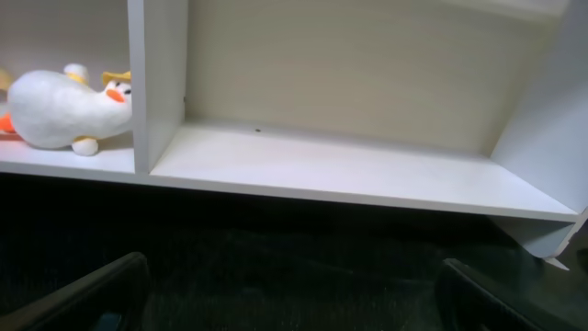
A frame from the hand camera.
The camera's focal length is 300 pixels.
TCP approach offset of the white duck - 20.5cm
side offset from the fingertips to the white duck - left by 22.7cm
